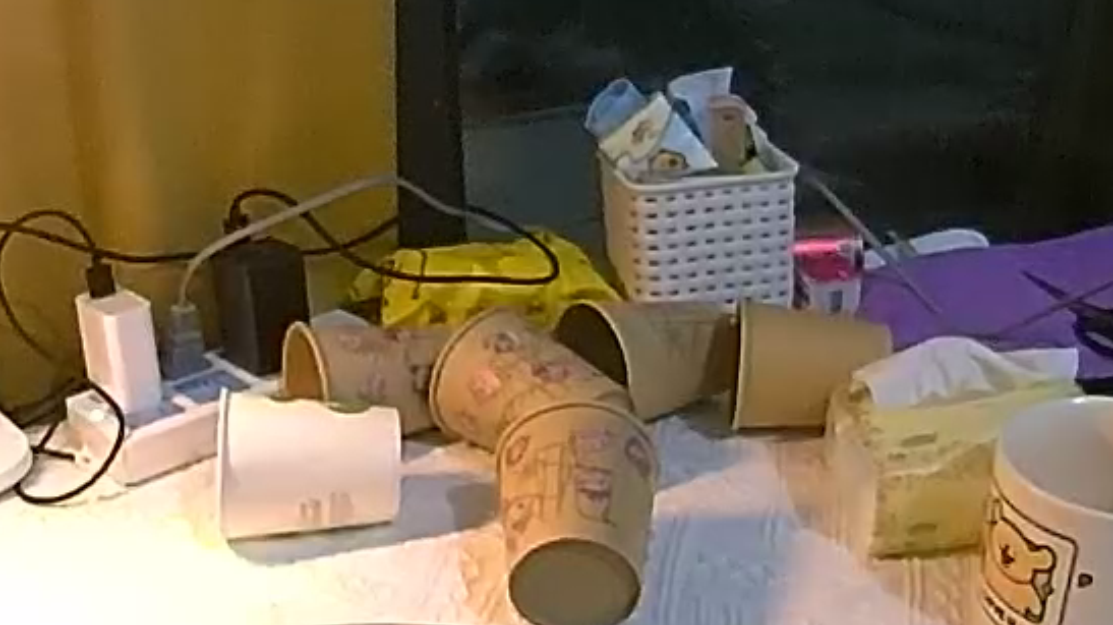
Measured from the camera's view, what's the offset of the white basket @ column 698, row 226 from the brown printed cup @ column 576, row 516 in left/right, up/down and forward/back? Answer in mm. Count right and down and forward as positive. +89, -138, +198
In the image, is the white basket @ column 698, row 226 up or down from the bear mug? up
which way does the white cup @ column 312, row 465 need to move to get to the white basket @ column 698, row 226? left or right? right
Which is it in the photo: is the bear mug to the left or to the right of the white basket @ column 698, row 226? right
